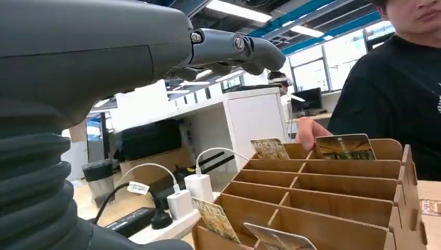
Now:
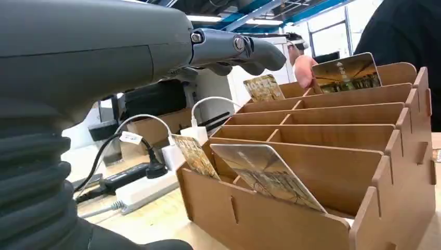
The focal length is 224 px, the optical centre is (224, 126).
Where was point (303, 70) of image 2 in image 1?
[306, 134]
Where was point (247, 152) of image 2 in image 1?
[283, 237]
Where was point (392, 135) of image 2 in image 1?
[392, 211]
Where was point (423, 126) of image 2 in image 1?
[412, 194]
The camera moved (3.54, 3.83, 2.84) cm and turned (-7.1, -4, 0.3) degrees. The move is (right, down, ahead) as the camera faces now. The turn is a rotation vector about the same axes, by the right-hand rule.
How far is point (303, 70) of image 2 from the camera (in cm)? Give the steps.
Match in image 1: (306, 134)
Lens distortion: small
Without the rotation = (306, 134) rotated by (7.1, 4, -0.3) degrees = (325, 106)
Disparity in y = 106 - 70 = 36 px
Pixels from centre = 106 - 126 = -20 px
Depth = (focal length · move down - pixels from centre · move ahead) / disparity = (224 · 3.83 - (-20) · 2.84) / 36 = (857.92 - (-56.8)) / 36 = 914.72 / 36 = 25.4 cm
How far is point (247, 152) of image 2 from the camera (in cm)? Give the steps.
Match in image 1: (283, 237)
Lens distortion: small
Without the rotation = (283, 237) rotated by (7.1, 4, -0.3) degrees = (297, 206)
Disparity in y = 206 - 152 = 54 px
Pixels from centre = 206 - 126 = 80 px
Depth = (focal length · move down - pixels from centre · move ahead) / disparity = (224 · 3.83 - 80 · 2.84) / 54 = (857.92 - 227.2) / 54 = 630.72 / 54 = 11.7 cm
